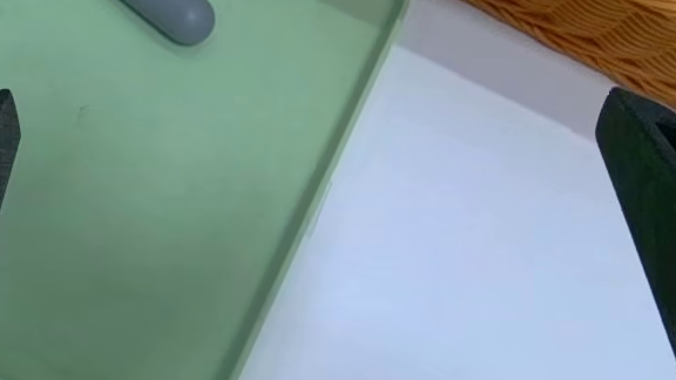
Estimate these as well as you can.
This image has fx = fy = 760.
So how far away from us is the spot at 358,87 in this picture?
I'd say 35.7 cm.

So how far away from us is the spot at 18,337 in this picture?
I'd say 27.5 cm.

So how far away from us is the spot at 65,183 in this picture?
I'd say 30.2 cm.

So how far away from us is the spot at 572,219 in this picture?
I'd say 36.2 cm.

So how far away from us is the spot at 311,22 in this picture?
I'd say 36.6 cm.

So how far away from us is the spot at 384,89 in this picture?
I'd say 36.5 cm.

